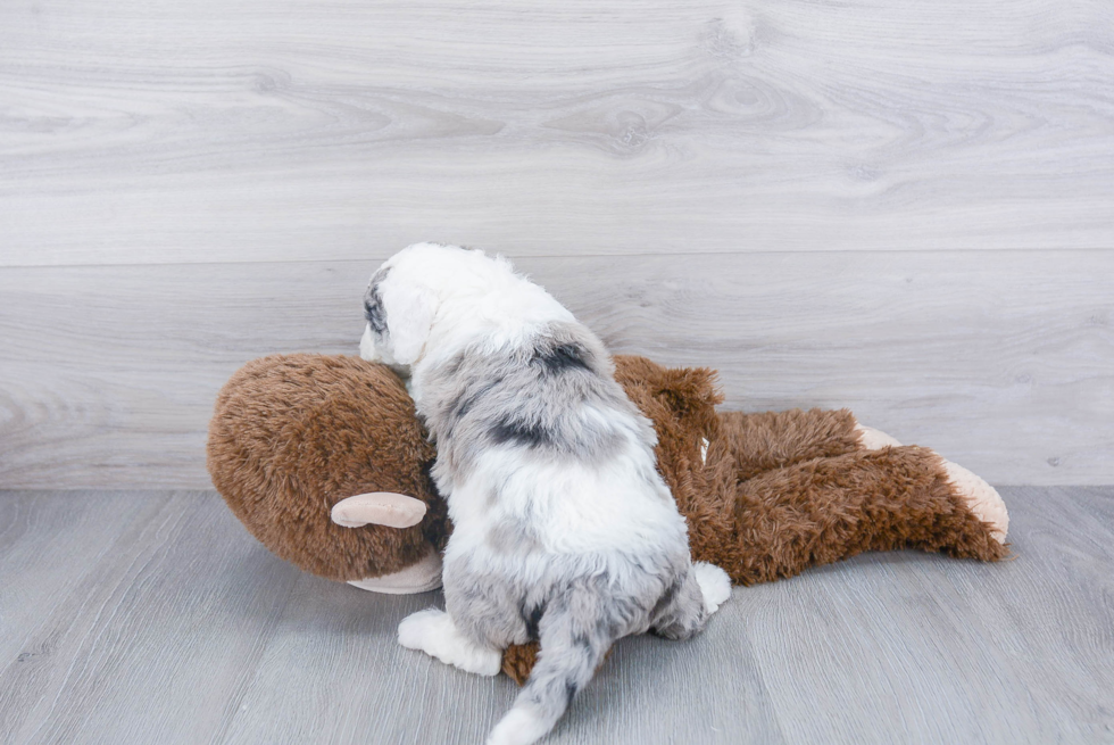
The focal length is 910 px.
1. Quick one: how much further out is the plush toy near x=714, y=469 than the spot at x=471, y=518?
Something like 11.3cm.
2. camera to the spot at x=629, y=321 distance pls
Looks like 70.4cm.
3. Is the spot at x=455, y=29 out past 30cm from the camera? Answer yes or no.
yes
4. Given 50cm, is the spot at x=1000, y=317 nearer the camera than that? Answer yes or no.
no
